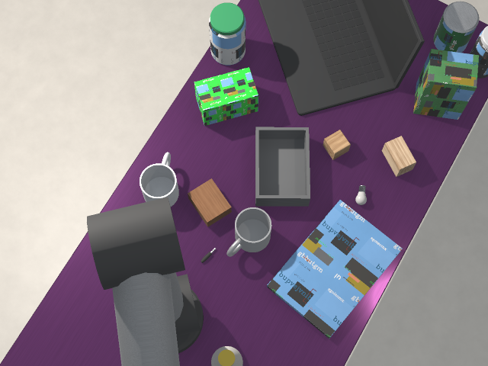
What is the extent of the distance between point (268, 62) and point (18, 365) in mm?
812

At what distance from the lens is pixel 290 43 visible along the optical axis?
1.94 meters

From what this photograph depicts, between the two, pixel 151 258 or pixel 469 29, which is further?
pixel 469 29

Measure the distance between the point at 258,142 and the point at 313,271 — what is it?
286 millimetres

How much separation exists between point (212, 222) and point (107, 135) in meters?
1.18

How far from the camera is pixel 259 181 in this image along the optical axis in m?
1.85

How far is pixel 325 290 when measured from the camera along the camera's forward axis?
176.0 cm

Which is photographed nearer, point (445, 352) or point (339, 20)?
point (339, 20)

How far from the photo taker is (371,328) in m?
2.70

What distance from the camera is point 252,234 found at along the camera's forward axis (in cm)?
181.0

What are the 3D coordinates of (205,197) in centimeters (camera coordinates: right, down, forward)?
(-7.8, 2.8, 180.4)

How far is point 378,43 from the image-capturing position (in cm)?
193.5

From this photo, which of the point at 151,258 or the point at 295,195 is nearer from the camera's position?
the point at 151,258

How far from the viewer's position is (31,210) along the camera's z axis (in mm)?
2816

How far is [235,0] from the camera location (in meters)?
3.06

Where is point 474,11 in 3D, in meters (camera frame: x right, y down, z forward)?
(0.479, -0.357, 1.857)

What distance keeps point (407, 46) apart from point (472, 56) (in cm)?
12.8
